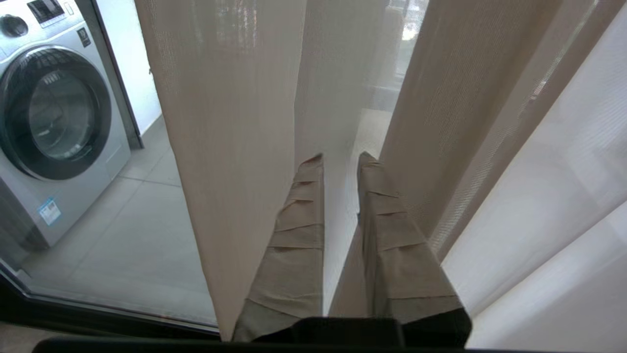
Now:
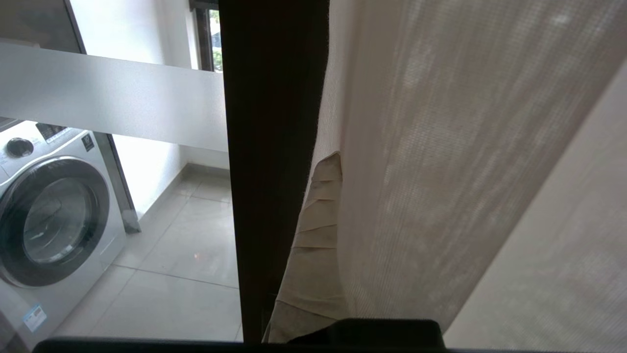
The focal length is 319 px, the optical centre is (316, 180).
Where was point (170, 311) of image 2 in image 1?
[179, 215]
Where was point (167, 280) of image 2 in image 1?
[175, 190]
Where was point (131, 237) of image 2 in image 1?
[135, 152]
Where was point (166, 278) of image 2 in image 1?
[173, 188]
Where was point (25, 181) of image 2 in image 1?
[24, 64]
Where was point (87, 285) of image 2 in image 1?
[96, 190]
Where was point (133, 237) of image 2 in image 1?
[137, 153]
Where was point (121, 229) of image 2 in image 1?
[124, 139]
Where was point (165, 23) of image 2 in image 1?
out of view
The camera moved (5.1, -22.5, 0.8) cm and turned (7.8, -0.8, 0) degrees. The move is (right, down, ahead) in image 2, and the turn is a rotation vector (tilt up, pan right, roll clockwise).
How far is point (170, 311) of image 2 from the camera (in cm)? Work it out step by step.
Match in image 1: (179, 215)
Lens distortion: small
With the camera's turn undone = (179, 215) rotated by (-7.8, 0.8, 0) degrees = (181, 260)
Disparity in y = 260 − 311 = -51 px
Pixels from centre = 260 − 180 = 80 px
Depth = (focal length × move down − pixels from centre × move ahead) / disparity = (319 × (-22.5) − 80 × 0.8) / (-51) = (-7177.5 − 64) / (-51) = -7241.5 / (-51) = 142.0 cm
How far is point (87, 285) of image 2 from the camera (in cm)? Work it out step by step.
Match in image 1: (96, 190)
Lens distortion: small
With the camera's turn undone = (96, 190) rotated by (-7.8, 0.8, 0) degrees = (100, 234)
Disparity in y = 234 − 285 = -51 px
Pixels from centre = 234 − 180 = 54 px
Depth = (focal length × move down − pixels from centre × move ahead) / disparity = (319 × (-22.5) − 54 × 0.8) / (-51) = (-7177.5 − 43.2) / (-51) = -7220.7 / (-51) = 141.6 cm
